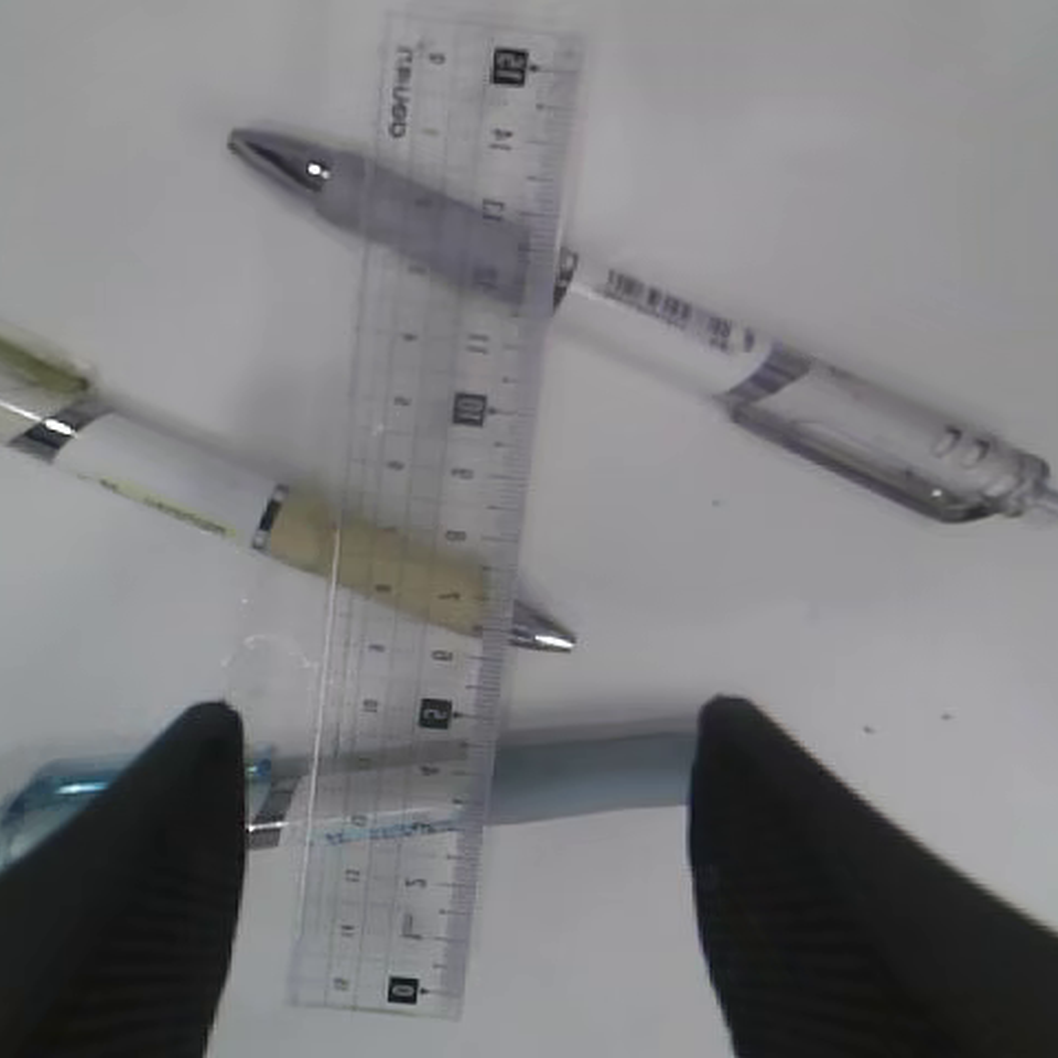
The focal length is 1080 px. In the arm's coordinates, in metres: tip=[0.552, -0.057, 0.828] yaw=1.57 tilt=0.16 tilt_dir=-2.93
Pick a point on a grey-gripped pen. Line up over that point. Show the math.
Grey-gripped pen: at (668, 331)
Where the gripper would land: (474, 629)
Gap right in the picture ≈ 0.028 m
Gap up in the picture ≈ 0.046 m
Picture right, in the arm's axes = (cos(yaw), sin(yaw)) = (cos(1.57), sin(1.57)) = (0.001, 1.000)
Picture up, in the arm's axes = (-sin(yaw), cos(yaw)) = (-1.000, 0.001)
Move = gap right × picture right + gap up × picture up = 0.028 × (0.001, 1.000) + 0.046 × (-1.000, 0.001) = (-0.046, 0.028) m
Goal = tip + move = (0.552, -0.057) + (-0.046, 0.028) = (0.506, -0.029) m
Distance to move = √((-0.046)² + 0.028²) = 0.054 m
Lined up before moving (within 0.02 m)? 0.054 ≥ 0.02, so no
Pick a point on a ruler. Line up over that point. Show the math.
Ruler: at (437, 530)
Where the gripper would land: (474, 629)
Gap right in the picture ≈ -0.006 m
Gap up in the picture ≈ 0.015 m
Picture right, in the arm's axes = (cos(yaw), sin(yaw)) = (cos(1.57), sin(1.57)) = (0.001, 1.000)
Picture up, in the arm's axes = (-sin(yaw), cos(yaw)) = (-1.000, 0.001)
Move = gap right × picture right + gap up × picture up = -0.006 × (0.001, 1.000) + 0.015 × (-1.000, 0.001) = (-0.015, -0.006) m
Goal = tip + move = (0.552, -0.057) + (-0.015, -0.006) = (0.537, -0.063) m
Distance to move = √((-0.015)² + (-0.006)²) = 0.016 m
Lined up before moving (within 0.02 m)? 0.016 < 0.02, so yes
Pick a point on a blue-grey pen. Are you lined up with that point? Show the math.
Blue-grey pen: at (404, 799)
Where the gripper would land: (474, 629)
Gap right in the picture ≈ -0.011 m
Gap up in the picture ≈ -0.029 m
Picture right, in the arm's axes = (cos(yaw), sin(yaw)) = (cos(1.57), sin(1.57)) = (0.001, 1.000)
Picture up, in the arm's axes = (-sin(yaw), cos(yaw)) = (-1.000, 0.001)
Move = gap right × picture right + gap up × picture up = -0.011 × (0.001, 1.000) + (-0.029) × (-1.000, 0.001) = (0.029, -0.011) m
Goal = tip + move = (0.552, -0.057) + (0.029, -0.011) = (0.581, -0.068) m
Distance to move = √(0.029² + (-0.011)²) = 0.031 m
Lined up (within 0.02 m)? 0.031 ≥ 0.02, so no
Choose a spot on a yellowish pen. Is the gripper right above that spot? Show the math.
Yellowish pen: at (162, 474)
Where the gripper would land: (474, 629)
Gap right in the picture ≈ -0.048 m
Gap up in the picture ≈ 0.024 m
Picture right, in the arm's axes = (cos(yaw), sin(yaw)) = (cos(1.57), sin(1.57)) = (0.001, 1.000)
Picture up, in the arm's axes = (-sin(yaw), cos(yaw)) = (-1.000, 0.001)
Move = gap right × picture right + gap up × picture up = -0.048 × (0.001, 1.000) + 0.024 × (-1.000, 0.001) = (-0.024, -0.048) m
Goal = tip + move = (0.552, -0.057) + (-0.024, -0.048) = (0.528, -0.105) m
Distance to move = √((-0.024)² + (-0.048)²) = 0.054 m
Lined up (within 0.02 m)? 0.054 ≥ 0.02, so no
